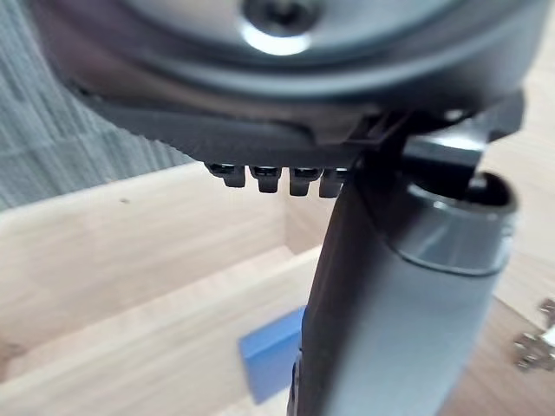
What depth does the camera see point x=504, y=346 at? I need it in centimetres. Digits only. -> 33.2
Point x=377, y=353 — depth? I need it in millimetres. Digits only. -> 54
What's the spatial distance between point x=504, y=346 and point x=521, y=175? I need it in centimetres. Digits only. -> 22.1
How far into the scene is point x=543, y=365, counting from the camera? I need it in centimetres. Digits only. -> 29.2
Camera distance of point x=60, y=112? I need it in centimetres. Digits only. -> 50.1
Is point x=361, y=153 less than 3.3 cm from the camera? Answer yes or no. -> no
